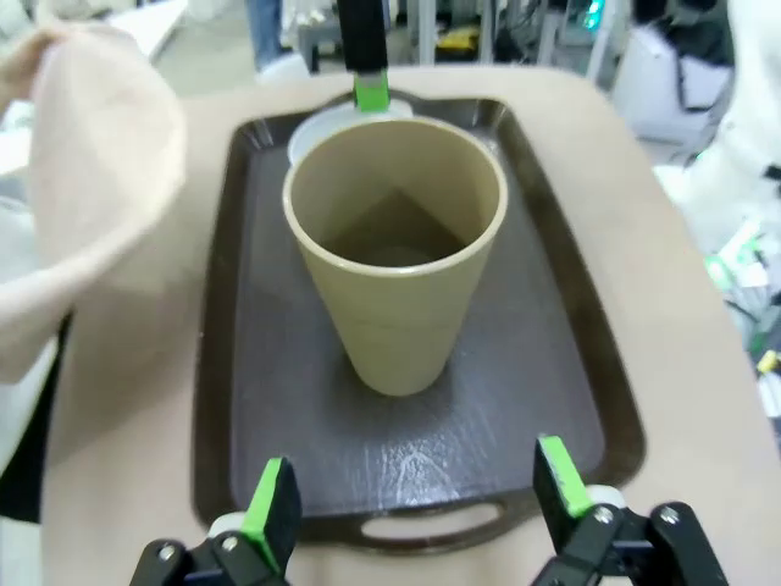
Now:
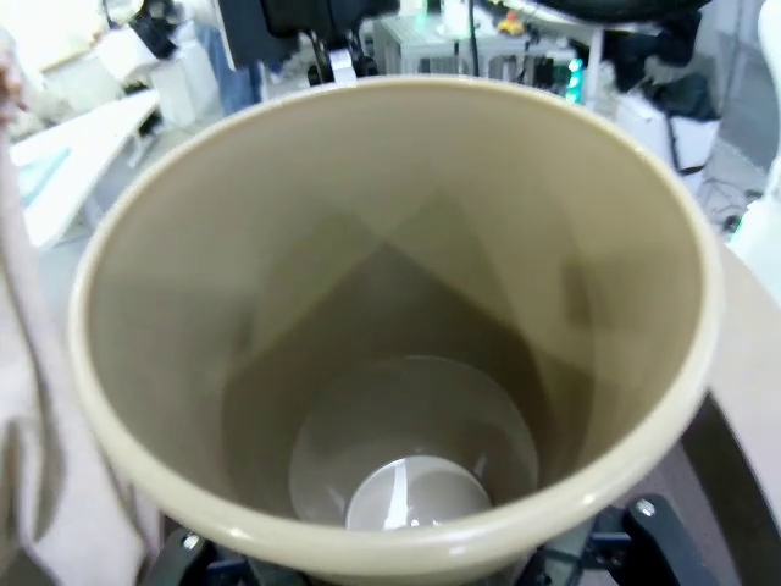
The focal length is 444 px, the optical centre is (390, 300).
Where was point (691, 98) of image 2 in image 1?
[704, 43]
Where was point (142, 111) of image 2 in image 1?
[172, 18]
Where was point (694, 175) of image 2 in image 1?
[700, 115]
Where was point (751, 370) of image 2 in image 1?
[640, 265]
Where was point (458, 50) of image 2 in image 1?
out of view
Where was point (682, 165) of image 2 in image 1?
[688, 103]
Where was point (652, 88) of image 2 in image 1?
[668, 27]
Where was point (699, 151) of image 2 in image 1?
[708, 94]
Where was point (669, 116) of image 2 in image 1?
[679, 56]
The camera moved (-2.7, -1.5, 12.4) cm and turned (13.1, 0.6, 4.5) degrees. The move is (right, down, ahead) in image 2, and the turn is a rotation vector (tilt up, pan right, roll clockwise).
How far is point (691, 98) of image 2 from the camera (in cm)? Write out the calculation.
Match in image 1: (704, 43)
Lens distortion: too large to triangulate
Estimated depth ≈ 149.7 cm
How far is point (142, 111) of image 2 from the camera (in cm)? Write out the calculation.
Match in image 1: (172, 18)
Lens distortion: too large to triangulate
Estimated depth ≈ 74.7 cm
